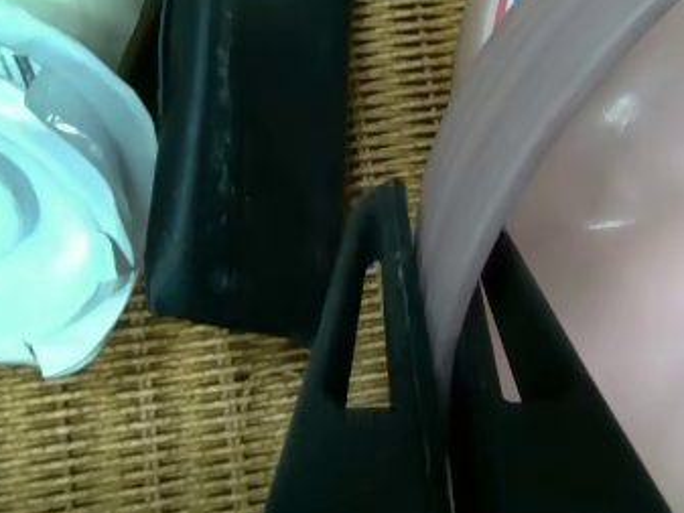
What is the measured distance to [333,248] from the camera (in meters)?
0.204

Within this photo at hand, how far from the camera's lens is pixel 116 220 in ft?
0.526

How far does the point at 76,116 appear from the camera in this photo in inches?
6.52

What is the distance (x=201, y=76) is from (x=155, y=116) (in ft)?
0.130

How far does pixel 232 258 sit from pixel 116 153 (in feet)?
0.136

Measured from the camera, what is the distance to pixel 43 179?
0.542 ft

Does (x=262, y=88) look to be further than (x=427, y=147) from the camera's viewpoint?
No

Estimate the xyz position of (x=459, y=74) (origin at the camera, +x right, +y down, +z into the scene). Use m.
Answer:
(0.044, -0.068, 0.239)

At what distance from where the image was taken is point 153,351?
22.6 cm

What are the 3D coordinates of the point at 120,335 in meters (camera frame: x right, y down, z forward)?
(-0.074, 0.026, 0.224)

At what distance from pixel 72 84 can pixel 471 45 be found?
137 millimetres

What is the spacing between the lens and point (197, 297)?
0.172m

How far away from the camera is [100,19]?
0.184 metres

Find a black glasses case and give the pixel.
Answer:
(242, 86)

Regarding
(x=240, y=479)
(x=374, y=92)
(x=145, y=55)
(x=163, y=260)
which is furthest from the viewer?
(x=374, y=92)

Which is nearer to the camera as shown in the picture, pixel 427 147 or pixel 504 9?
pixel 504 9

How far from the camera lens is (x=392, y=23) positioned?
251mm

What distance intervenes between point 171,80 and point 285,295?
0.221ft
